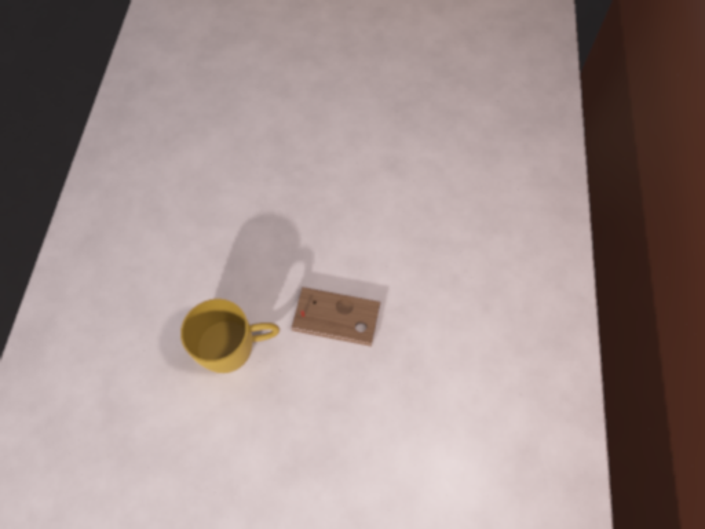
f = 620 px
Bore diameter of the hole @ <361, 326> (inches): 0.7 in
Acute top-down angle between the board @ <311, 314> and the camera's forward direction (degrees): 76 deg
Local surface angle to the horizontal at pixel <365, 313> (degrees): 1 deg
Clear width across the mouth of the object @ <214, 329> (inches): 3.3 in
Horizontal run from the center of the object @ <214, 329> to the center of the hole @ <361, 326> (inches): 7.7 in
